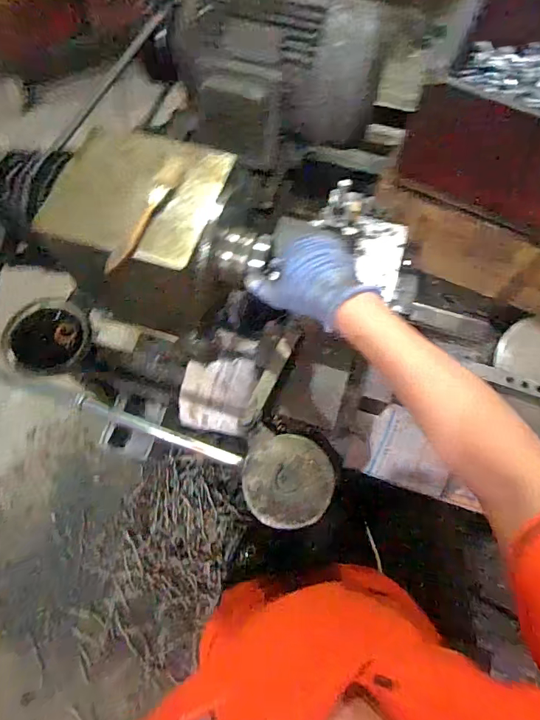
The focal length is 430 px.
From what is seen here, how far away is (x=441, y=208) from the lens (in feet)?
2.213

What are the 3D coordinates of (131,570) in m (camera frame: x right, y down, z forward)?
(-0.397, 0.604, 1.244)

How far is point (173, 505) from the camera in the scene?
49.77 inches

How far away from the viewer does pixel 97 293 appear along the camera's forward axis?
27.05 inches

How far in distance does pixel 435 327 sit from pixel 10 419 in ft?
4.142

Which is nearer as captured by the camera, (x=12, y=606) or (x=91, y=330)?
(x=91, y=330)

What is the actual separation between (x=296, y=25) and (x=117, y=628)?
1.426 m

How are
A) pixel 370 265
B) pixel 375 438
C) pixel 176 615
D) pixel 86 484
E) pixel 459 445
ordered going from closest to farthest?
1. pixel 459 445
2. pixel 370 265
3. pixel 375 438
4. pixel 176 615
5. pixel 86 484

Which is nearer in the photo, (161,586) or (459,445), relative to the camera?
(459,445)

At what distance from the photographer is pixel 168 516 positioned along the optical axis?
4.136 ft

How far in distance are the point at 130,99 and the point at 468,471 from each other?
2.415 feet

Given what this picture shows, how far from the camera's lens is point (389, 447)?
64.1 cm

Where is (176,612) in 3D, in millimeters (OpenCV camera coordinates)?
(-256, 692, 1189)

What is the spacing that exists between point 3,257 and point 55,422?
0.958 m

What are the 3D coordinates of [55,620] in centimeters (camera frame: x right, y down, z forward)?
(-60.0, 73.1, 121.6)

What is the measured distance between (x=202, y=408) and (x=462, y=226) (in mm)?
499

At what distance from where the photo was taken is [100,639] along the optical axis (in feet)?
3.918

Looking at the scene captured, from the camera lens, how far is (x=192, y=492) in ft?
4.058

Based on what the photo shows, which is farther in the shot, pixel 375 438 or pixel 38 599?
pixel 38 599

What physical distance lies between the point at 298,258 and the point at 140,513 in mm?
1096

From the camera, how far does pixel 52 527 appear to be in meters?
1.295

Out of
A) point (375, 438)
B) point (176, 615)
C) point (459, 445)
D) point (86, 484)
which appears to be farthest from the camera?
point (86, 484)

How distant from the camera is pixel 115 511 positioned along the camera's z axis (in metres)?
1.308
